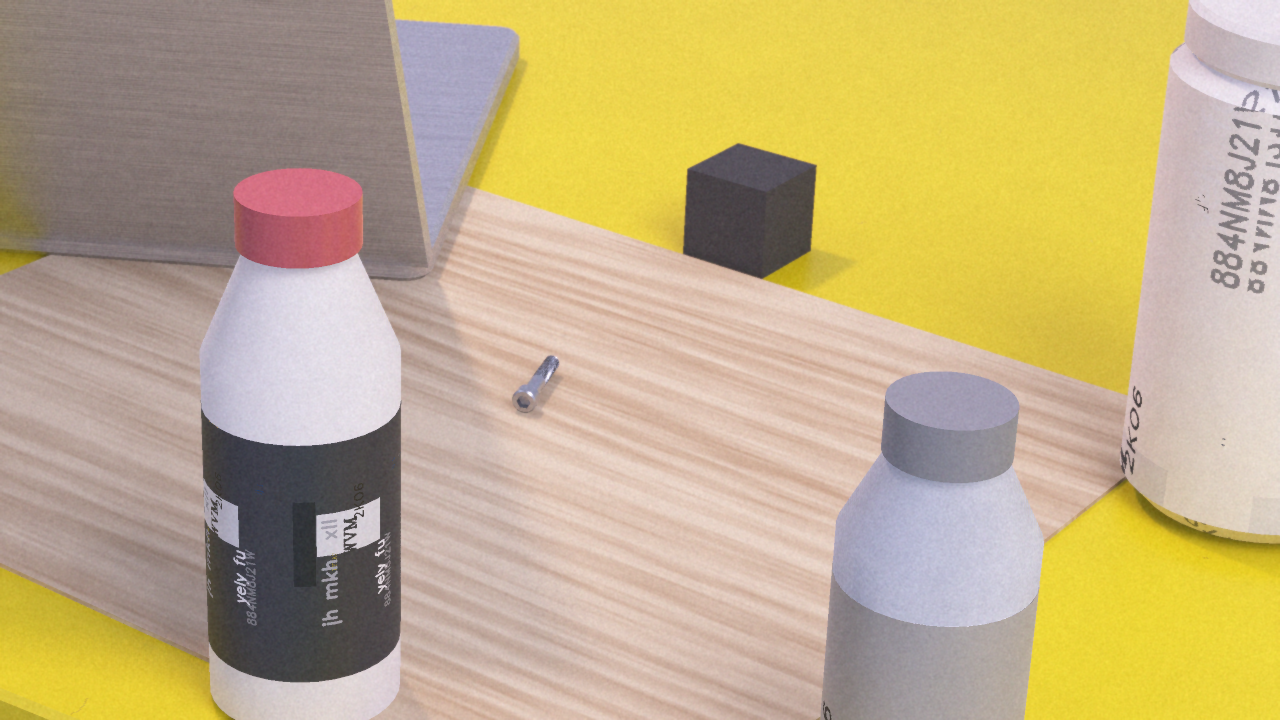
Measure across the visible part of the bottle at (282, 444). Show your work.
Real size ≈ 4.7 cm
Edge pixels: (202, 444), (400, 444)
Apparent size = 400 - 202 = 198 px
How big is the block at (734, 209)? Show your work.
Real size ≈ 4.5 cm
Edge pixels: (685, 206), (812, 215)
Apparent size = √((812 - 685)² + (215 - 206)²) = 127 px
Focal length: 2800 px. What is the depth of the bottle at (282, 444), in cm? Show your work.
Distance from the camera = focal length · real size / apparent size = 2800 · 4.7 / 198 = 66.5 cm
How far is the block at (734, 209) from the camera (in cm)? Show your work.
Distance from the camera = focal length · real size / apparent size = 2800 · 4.5 / 127 = 99.2 cm
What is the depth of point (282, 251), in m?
0.65
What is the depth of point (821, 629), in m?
0.75
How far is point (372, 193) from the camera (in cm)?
89.9
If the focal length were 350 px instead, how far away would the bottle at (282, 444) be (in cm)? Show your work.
Distance from the camera = focal length · real size / apparent size = 350 · 4.7 / 198 = 8.3 cm
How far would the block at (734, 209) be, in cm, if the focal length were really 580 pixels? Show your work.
Distance from the camera = focal length · real size / apparent size = 580 · 4.5 / 127 = 20.6 cm
